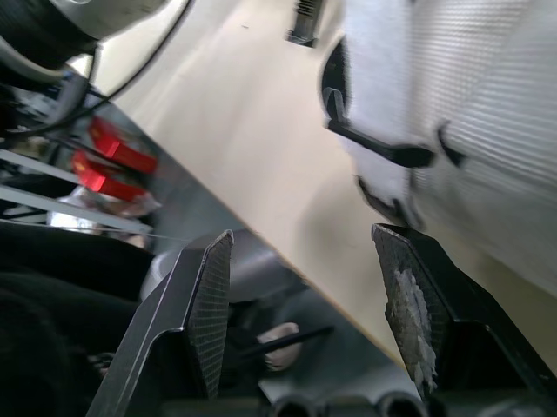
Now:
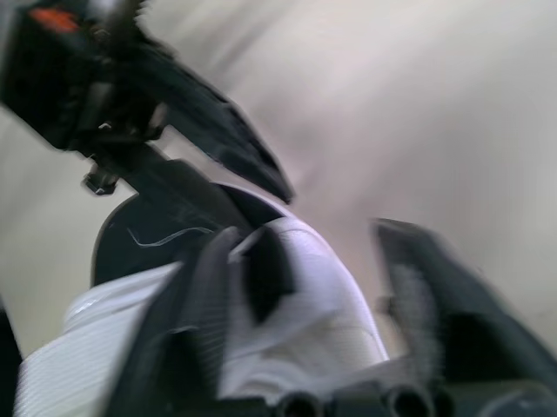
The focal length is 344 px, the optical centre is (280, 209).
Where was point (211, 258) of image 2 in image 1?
on the gripper
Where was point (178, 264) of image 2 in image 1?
on the gripper
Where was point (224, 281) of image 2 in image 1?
on the gripper
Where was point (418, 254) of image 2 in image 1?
on the gripper
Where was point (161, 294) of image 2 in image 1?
on the gripper
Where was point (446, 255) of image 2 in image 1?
on the gripper
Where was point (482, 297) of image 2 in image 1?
on the gripper
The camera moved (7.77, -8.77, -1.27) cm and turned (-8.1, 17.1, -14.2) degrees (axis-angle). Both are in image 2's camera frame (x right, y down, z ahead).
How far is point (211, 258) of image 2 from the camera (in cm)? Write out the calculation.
Match in image 1: it moves with the camera, so can't triangulate
Depth ≈ 8.5 cm
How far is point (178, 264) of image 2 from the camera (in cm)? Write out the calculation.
Match in image 1: it moves with the camera, so can't triangulate
Depth ≈ 8.2 cm
